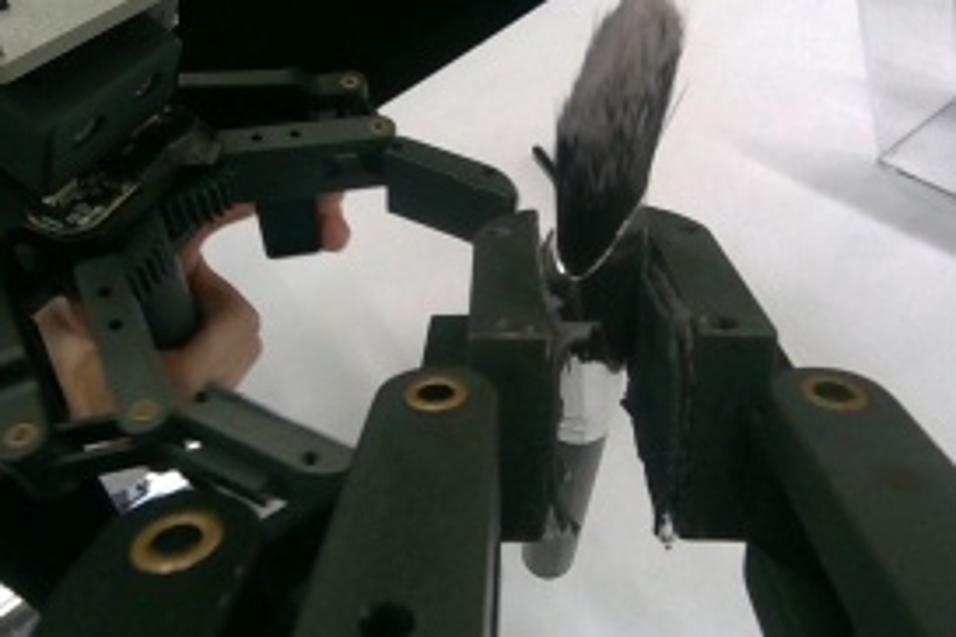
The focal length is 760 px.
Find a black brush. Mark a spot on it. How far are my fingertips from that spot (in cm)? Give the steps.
Where the fingertips would meet: pixel (572, 298), depth ≈ 11.2 cm
Black brush: pixel (611, 124), depth ≈ 8.3 cm
Ahead = object depth - fingertip depth = 8.3 - 11.2 = -2.9 cm
Right of the fingertips ≈ 0.2 cm
Down from the fingertips ≈ -2.1 cm
Distance = √(ahead² + right² + down²) = √((-2.9)² + 0.2² + (-2.1)²) = 3.6 cm
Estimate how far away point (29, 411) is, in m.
0.158
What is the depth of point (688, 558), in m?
0.232
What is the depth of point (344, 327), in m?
0.376
